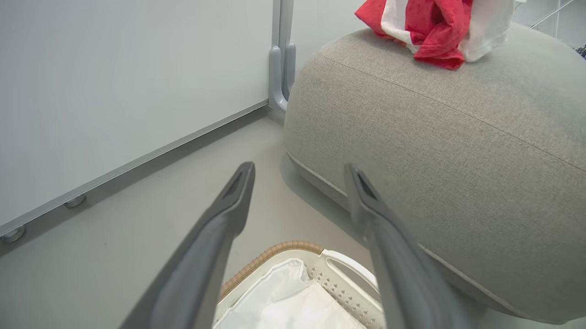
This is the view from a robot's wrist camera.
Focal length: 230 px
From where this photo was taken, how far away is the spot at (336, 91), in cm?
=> ~35.4 centimetres
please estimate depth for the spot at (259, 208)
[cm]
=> ~51.5 centimetres
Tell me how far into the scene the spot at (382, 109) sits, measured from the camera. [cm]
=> ~31.8 centimetres
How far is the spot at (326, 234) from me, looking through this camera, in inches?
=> ~19.2 inches
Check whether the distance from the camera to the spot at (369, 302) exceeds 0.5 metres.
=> No
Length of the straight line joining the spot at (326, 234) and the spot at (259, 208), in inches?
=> ~6.4 inches
